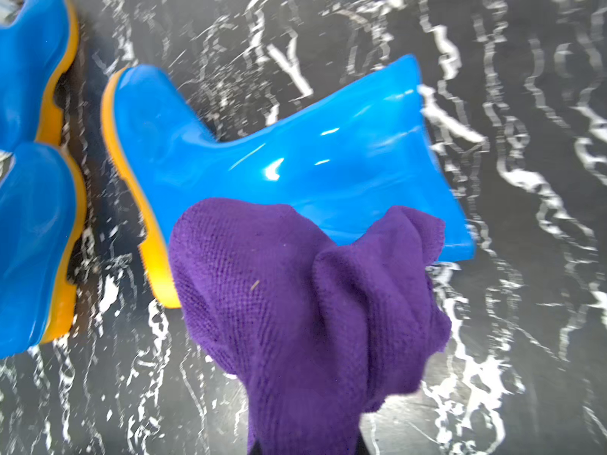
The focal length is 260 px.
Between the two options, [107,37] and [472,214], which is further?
[107,37]

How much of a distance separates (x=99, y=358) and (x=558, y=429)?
1.541 feet

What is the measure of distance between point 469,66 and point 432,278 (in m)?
0.182

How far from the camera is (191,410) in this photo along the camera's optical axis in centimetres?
28.1

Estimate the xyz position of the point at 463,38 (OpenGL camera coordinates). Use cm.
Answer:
(14.8, 16.3, -22.9)

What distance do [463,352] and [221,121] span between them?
329mm

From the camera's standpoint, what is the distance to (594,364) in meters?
0.178

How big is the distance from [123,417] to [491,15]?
0.551m

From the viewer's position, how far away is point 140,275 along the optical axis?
1.057ft

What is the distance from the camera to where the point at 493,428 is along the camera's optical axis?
0.194 meters

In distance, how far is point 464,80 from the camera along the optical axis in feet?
0.739

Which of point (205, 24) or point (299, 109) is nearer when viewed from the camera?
point (299, 109)

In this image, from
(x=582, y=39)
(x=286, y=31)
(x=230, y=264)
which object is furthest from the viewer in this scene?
(x=286, y=31)

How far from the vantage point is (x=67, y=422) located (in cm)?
33.6

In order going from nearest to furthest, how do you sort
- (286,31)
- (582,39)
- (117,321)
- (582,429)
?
1. (582,429)
2. (582,39)
3. (286,31)
4. (117,321)

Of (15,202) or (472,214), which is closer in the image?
(472,214)

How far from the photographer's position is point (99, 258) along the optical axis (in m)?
0.347

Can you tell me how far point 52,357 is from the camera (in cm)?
35.6

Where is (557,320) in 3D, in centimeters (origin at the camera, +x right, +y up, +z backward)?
(19.7, -6.7, -18.7)

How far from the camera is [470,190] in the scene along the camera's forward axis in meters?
0.215

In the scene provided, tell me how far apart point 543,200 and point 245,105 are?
11.83 inches

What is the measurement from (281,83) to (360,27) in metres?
0.097

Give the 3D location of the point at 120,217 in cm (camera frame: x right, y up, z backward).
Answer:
(-23.7, 1.2, -34.3)
